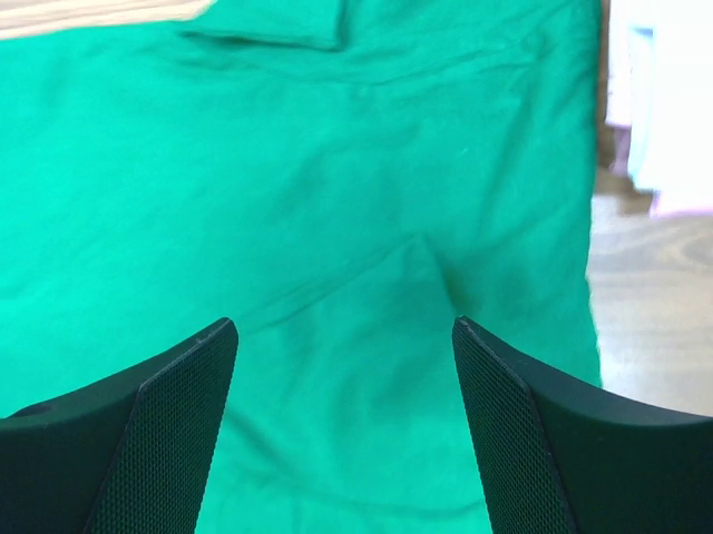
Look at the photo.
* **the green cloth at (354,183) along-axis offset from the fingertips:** 0.10 m
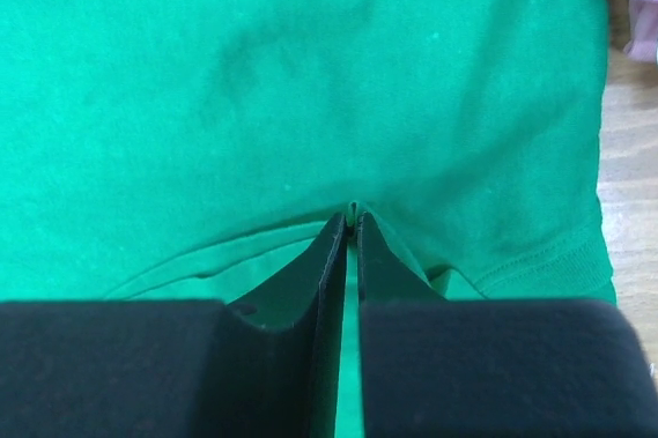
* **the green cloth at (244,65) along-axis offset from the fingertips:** 0.06 m
